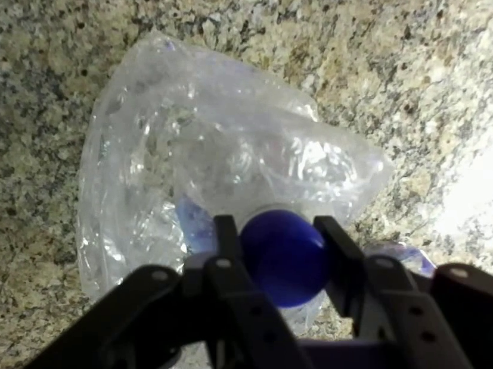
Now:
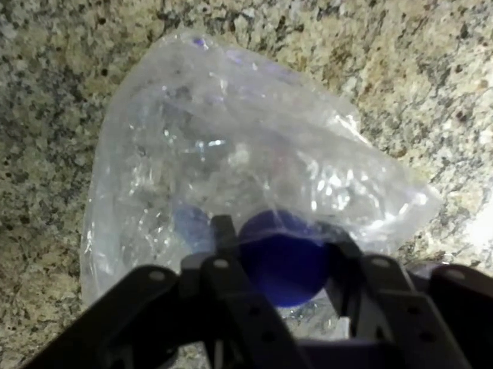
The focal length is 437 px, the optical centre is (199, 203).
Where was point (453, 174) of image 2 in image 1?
[403, 161]
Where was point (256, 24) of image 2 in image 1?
[222, 27]
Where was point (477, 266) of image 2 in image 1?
[429, 245]
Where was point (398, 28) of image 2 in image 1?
[349, 31]
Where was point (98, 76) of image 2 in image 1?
[78, 76]
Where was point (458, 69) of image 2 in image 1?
[403, 67]
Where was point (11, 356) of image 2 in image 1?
[0, 343]
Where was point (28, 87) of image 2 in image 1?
[13, 87]
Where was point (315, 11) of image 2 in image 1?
[274, 15]
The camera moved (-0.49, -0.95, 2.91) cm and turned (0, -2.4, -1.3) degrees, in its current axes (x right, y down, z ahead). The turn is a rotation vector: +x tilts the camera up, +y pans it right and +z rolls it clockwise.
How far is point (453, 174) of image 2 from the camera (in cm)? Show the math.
Same point in image 1: (403, 161)
Lens distortion: small
Without the rotation = (403, 161) rotated by (0, 2.4, 1.3) degrees = (427, 165)
Shift in x = 427 − 453 = -26 px
Pixels from centre = 427 − 199 = 228 px
Depth = (focal length × move right − pixels from centre × move ahead) ÷ shift = (437 × (-0.49) − 228 × 2.91) ÷ (-26) = (-214.13 − 663.48) ÷ (-26) = -877.61 ÷ (-26) = 33.8 cm
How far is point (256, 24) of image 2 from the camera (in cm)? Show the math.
Same point in image 1: (222, 27)
Lens distortion: small
Without the rotation = (222, 27) rotated by (0, 2.4, 1.3) degrees = (244, 27)
Shift in x = 244 − 256 = -12 px
Pixels from centre = 244 − 199 = 45 px
Depth = (focal length × move right − pixels from centre × move ahead) ÷ shift = (437 × (-0.49) − 45 × 2.91) ÷ (-12) = (-214.13 − 130.95) ÷ (-12) = -345.08 ÷ (-12) = 28.8 cm
